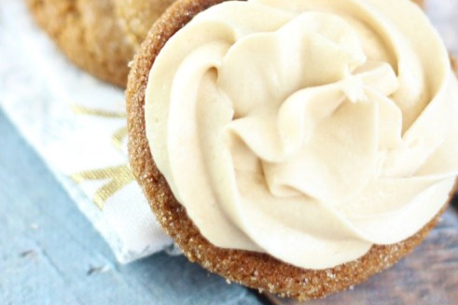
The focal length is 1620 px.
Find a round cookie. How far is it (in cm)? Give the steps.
Pixel: (177, 214)
Edges: (166, 11), (298, 298)
Span in pixels = √((298 - 166)² + (298 - 11)²) = 316 px
True span ≈ 6.0 cm
Depth = focal length × true span / span in pixels = 1620 × 6.0 / 316 = 30.8 cm
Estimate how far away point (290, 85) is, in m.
0.306
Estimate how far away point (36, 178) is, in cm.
34.8
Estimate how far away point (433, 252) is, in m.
0.338
